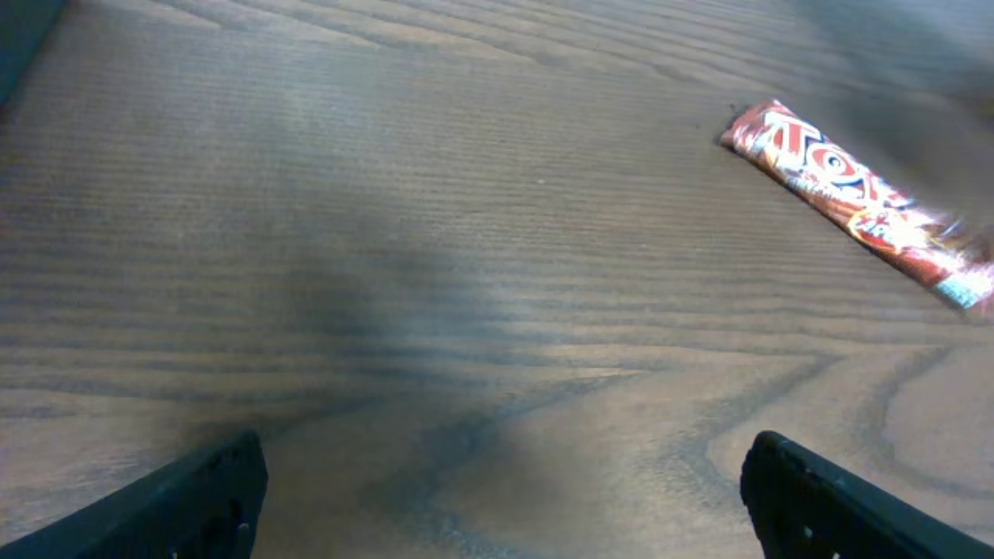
> what's the forward distance to the candy bar at (917, 238) from the fingertips along the tool axis
(Unit: cm) Round it.
Close to 19 centimetres.
> Is the target, the candy bar at (917, 238), left or right of where the fingers are?
The candy bar at (917, 238)? right.
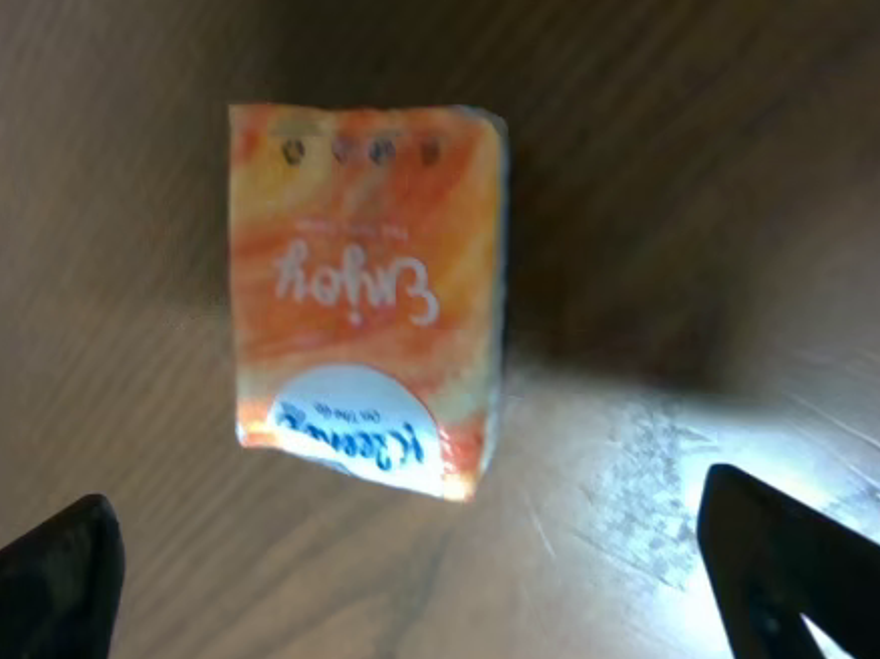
> what's the forward distance to the snack bag at (366, 187) from the fingertips along the tool axis
(Unit: cm) Round it.
Close to 5 centimetres.
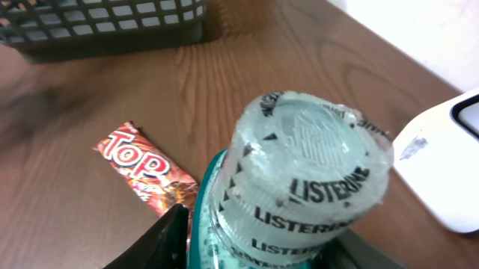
> what's the forward distance to the white barcode scanner at (436, 143) from the fingertips along the tool axis
(Unit: cm) Round it.
Close to 10 centimetres.
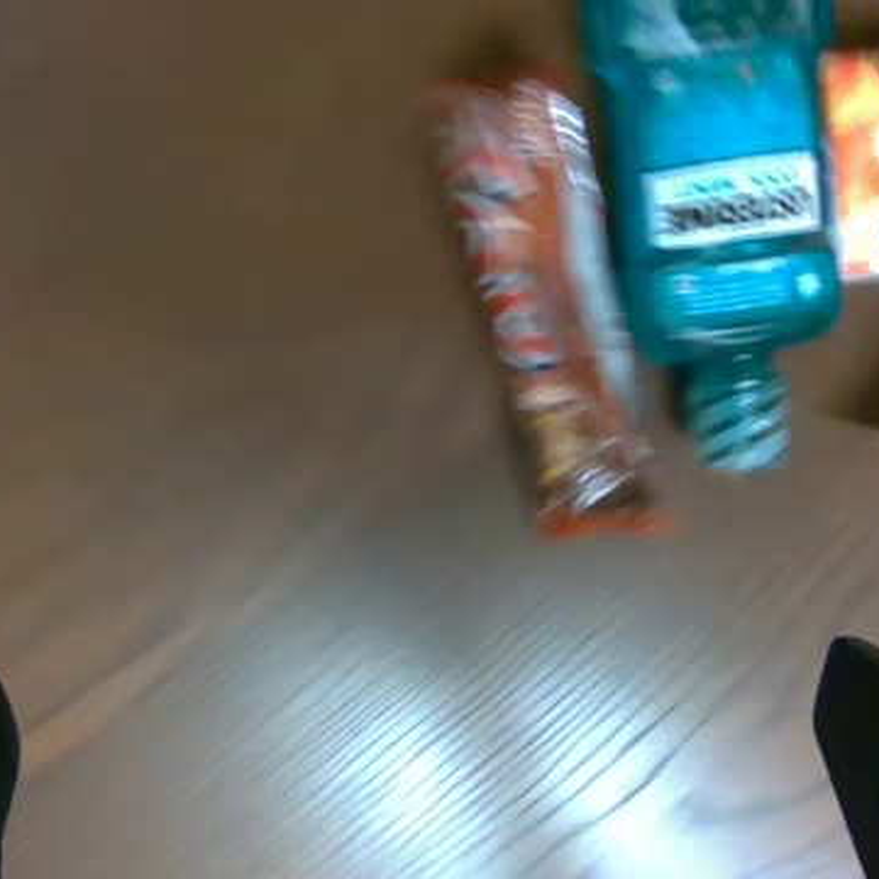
> what's the forward distance to the blue bottle at (701, 62) from the fingertips along the tool axis
(Unit: cm) Round it.
Close to 22 centimetres.
